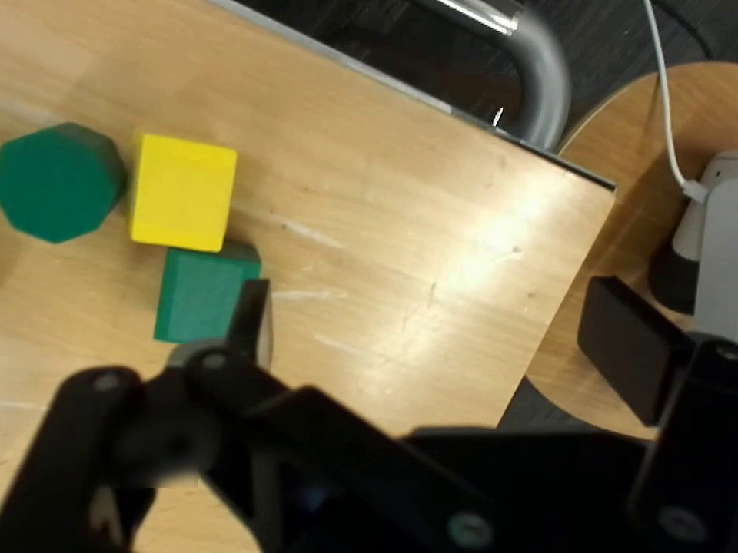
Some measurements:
measured depth of the surface at [630, 211] (cm)	43.7
line length the surface at [77, 341] to the surface at [63, 404] (cm)	16.7
true distance the surface at [182, 471] to the surface at [31, 299] (cm)	16.1
depth at the surface at [63, 404] (cm)	9.5
the surface at [261, 140] camera distance (cm)	23.7
depth reading for the surface at [183, 428] (cm)	11.0
